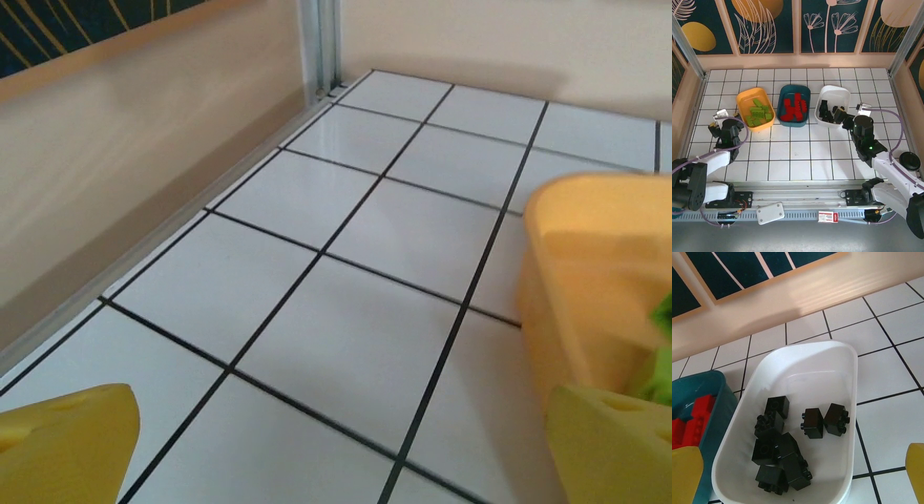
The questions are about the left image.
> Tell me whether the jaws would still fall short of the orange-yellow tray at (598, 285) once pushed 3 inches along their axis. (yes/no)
yes
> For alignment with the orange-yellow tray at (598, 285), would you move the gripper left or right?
right
